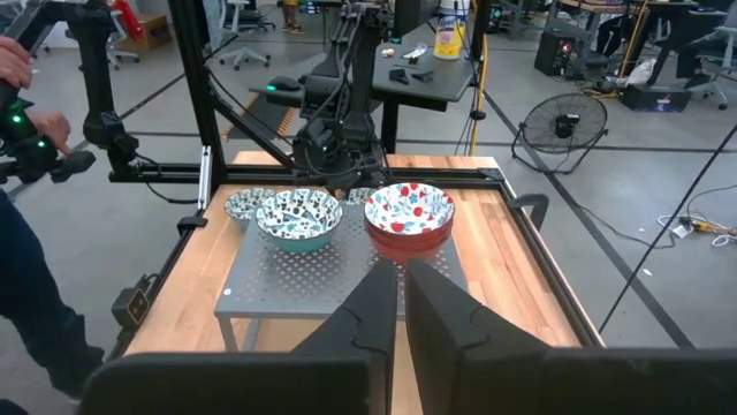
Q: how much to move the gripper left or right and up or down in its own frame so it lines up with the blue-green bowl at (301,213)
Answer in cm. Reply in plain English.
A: To center the blue-green bowl at (301,213) on the tool axis, the gripper moves 10 centimeters to the left and 14 centimeters down.
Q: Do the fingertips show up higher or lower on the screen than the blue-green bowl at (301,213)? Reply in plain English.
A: The fingertips are lower in the photo.
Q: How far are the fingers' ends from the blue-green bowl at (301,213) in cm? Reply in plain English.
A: Measured from the fingertips, the blue-green bowl at (301,213) is 45 centimeters away.
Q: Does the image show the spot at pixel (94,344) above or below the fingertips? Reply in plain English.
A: In the image, the spot at pixel (94,344) is below the fingertips.
